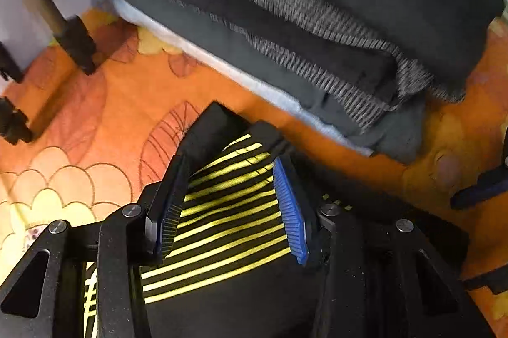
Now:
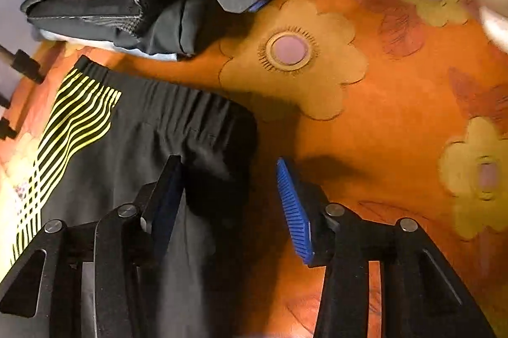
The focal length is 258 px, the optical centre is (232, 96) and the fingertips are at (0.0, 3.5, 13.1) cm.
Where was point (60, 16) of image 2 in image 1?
[190, 6]
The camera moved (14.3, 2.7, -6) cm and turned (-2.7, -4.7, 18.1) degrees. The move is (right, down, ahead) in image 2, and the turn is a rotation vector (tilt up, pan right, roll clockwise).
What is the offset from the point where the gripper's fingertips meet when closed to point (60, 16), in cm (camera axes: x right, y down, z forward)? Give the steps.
In image 1: (190, 6)
Lens distortion: too large to triangulate
Depth ~ 20.7 cm
Right of the camera ~ -17.2 cm
Down from the camera ~ -8.0 cm
Offset = (right, down, depth) - fingertips = (-17.2, -8.0, 20.7) - (0.0, 3.5, 13.1) = (-17.2, -11.5, 7.6) cm
Between the fingers? no
